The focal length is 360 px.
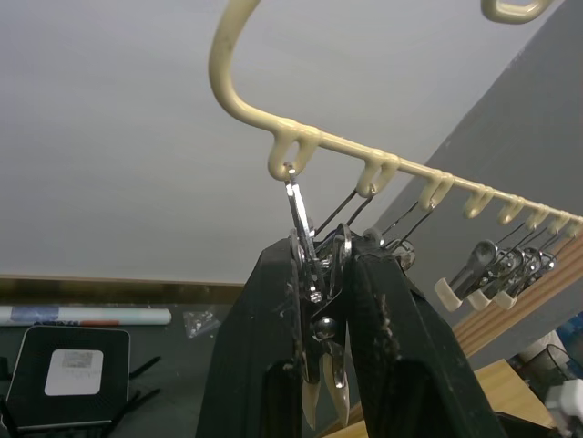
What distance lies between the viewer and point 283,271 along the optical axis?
0.08 m

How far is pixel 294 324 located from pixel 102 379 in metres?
0.97

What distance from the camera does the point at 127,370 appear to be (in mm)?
876

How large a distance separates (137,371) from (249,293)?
3.188 ft

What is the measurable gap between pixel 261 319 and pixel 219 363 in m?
0.01

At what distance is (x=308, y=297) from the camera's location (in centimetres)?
8.7

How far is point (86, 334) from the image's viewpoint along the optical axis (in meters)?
0.88

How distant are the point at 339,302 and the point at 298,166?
41mm

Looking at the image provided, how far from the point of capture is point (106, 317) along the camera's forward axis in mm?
935

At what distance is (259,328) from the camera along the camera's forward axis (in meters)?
0.06

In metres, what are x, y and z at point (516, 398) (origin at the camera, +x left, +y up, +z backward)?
(-0.344, -0.275, -0.536)

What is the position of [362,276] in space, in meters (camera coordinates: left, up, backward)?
(-0.015, -0.013, -0.076)

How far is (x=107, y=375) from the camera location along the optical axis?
0.85m

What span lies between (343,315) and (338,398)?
0.03 m

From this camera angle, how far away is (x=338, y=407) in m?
0.10

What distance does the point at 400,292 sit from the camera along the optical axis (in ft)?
0.23

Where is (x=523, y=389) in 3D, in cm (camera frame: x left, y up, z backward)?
(-37.1, -27.4, -56.3)

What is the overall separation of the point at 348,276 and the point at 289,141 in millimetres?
40
